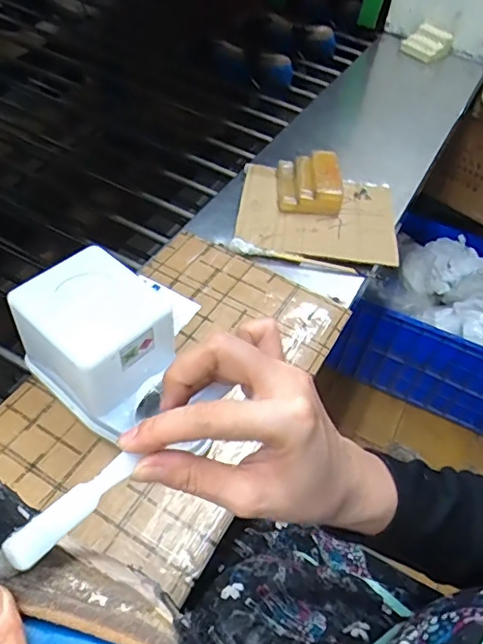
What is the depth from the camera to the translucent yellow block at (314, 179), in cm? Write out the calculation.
Opposite edges: (276, 185), (343, 185)
Real size across the line of sight ≈ 9.0 cm
Apparent size = 343 - 276 = 67 px
Focal length ≈ 520 px
Distance from the camera = focal length · real size / apparent size = 520 · 9.0 / 67 = 69.9 cm
